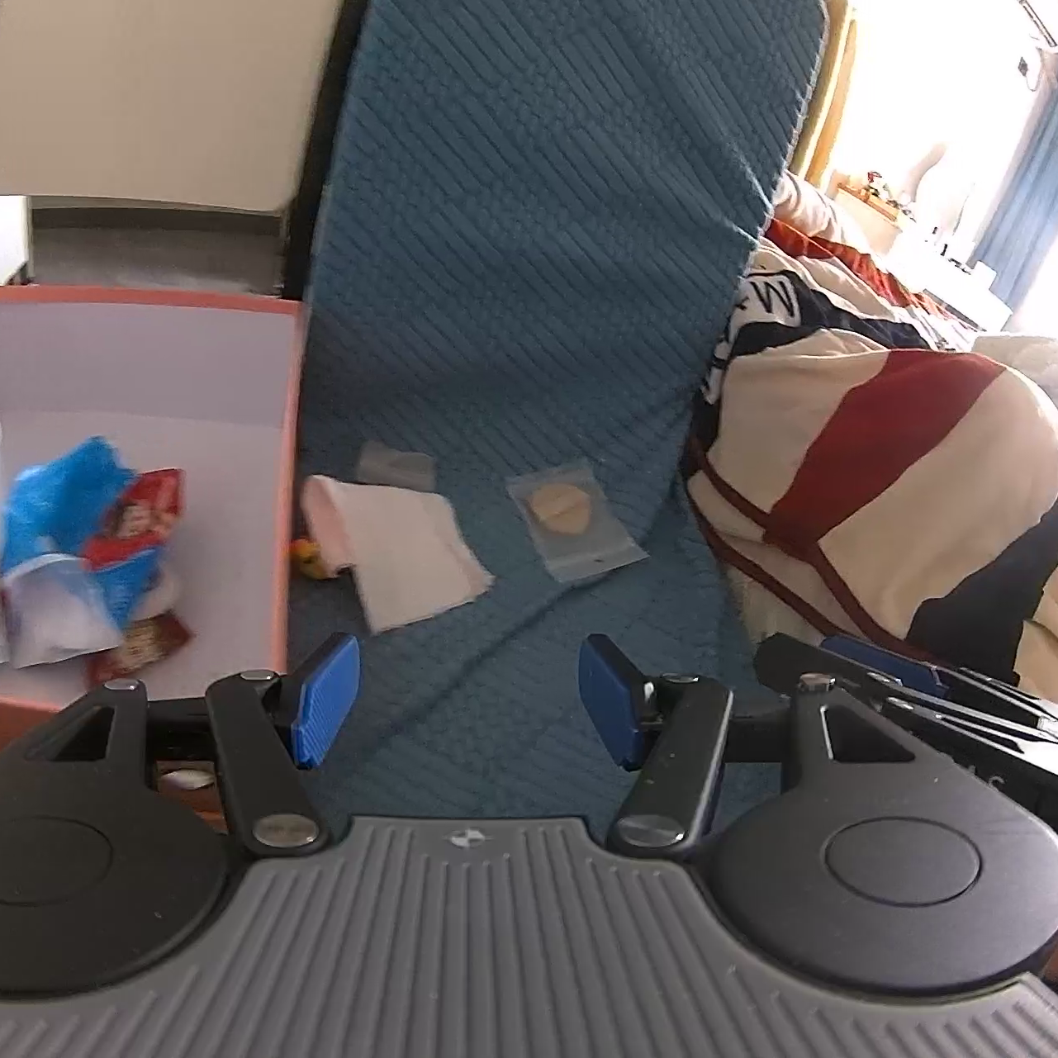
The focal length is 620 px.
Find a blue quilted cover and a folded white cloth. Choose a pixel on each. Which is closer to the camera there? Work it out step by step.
Blue quilted cover: at (538, 315), depth ≈ 47.3 cm
Folded white cloth: at (406, 547), depth ≈ 42.7 cm
Depths: 42.7 < 47.3
Closer: folded white cloth
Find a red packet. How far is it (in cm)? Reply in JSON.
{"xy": [138, 514], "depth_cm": 33.1}
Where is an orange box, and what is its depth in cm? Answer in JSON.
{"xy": [287, 448], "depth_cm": 31.0}
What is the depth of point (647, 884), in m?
0.051
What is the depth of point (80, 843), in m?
0.050
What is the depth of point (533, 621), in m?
0.424
